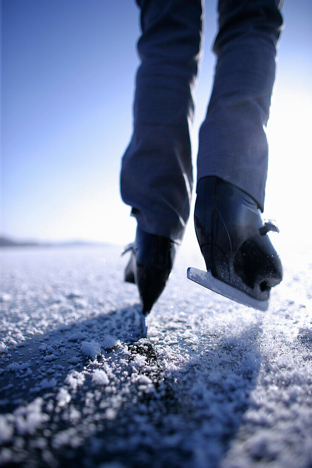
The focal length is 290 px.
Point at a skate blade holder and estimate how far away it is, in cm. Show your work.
Position in the image: (224, 289)
Edges: (187, 271), (266, 308)
Size in pixels = sqrt((266 - 187)^2 + (308 - 271)^2) = 87 px
True size: about 14.7 cm
Depth = focal length * true size / size in pixels = 290 * 14.7 / 87 = 49.0 cm
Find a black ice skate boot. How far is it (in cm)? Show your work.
Position in the image: (234, 244)
Edges: (210, 176), (256, 308)
Size in pixels = sqrt((256 - 210)^2 + (308 - 176)^2) = 140 px
True size: about 24.5 cm
Depth = focal length * true size / size in pixels = 290 * 24.5 / 140 = 50.8 cm
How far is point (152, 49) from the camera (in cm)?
62.7
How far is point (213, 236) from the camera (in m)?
0.507
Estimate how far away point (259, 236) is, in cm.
53.1
